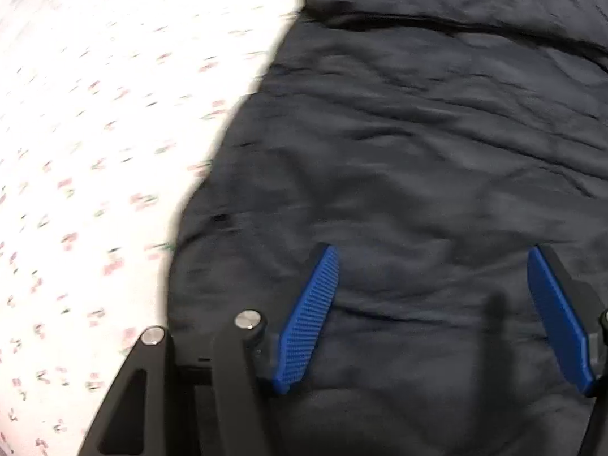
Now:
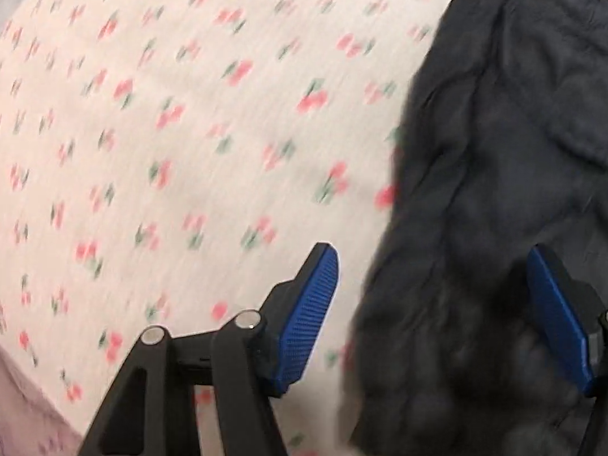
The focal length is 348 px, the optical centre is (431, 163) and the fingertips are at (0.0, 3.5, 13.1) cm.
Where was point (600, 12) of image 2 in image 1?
[442, 59]
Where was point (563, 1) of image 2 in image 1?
[378, 66]
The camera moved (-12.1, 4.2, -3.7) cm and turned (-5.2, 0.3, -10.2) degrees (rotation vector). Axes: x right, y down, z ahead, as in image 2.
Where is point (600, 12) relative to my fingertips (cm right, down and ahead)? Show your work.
Match in image 1: (442, 59)
Lens distortion: too large to triangulate
Depth ~ 24.2 cm
Right of the camera ~ 13.9 cm
Down from the camera ~ -12.4 cm
Offset = (right, down, depth) - fingertips = (13.9, -12.4, 24.2) - (0.0, 3.5, 13.1) = (13.9, -15.9, 11.1) cm
Would closing now pinch that exact spot? no
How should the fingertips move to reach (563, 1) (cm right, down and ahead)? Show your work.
Match in image 1: (378, 66)
Lens distortion: too large to triangulate
Depth ~ 23.2 cm
Right of the camera ~ 10.1 cm
Down from the camera ~ -12.4 cm
Offset = (right, down, depth) - fingertips = (10.1, -12.4, 23.2) - (0.0, 3.5, 13.1) = (10.1, -15.9, 10.1) cm
Would closing now pinch that exact spot? no
